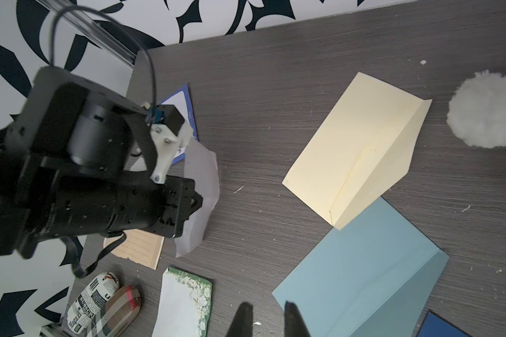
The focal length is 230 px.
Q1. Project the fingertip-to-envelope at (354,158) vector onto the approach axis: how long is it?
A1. 27.7 centimetres along the approach axis.

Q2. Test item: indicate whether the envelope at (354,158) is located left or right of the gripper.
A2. Right, no doubt.

